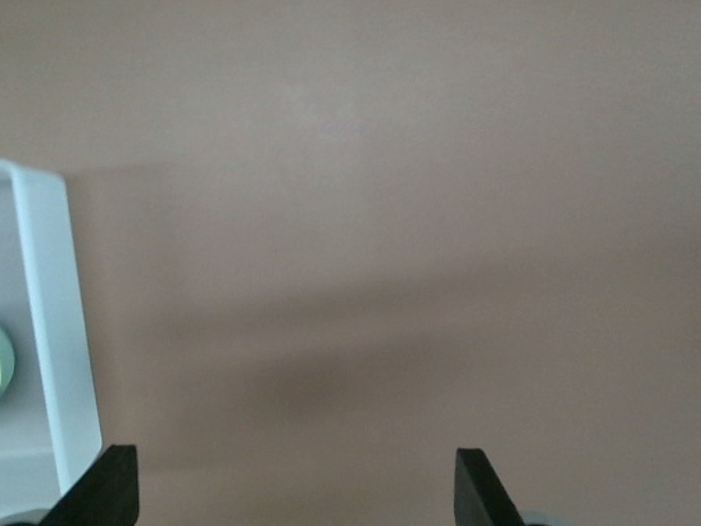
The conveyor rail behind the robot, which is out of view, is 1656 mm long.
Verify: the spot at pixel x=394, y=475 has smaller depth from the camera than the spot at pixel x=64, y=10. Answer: No
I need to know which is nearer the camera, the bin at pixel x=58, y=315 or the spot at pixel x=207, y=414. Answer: The bin at pixel x=58, y=315
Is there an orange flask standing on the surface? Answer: No, there isn't.
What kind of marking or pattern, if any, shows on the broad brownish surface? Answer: It is plain, with only soft, blurry darker shadows across it.
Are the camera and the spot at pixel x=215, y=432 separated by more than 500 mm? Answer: Yes
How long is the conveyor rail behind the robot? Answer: 1656 mm
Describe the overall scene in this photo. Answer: A mostly empty, plain beige-brown surface fills the view, with soft shadows across it. A pale, open container is cut off by the left edge, with part of a rounded light green item inside it. Two dark gripper fingertips poke in from the bottom edge.
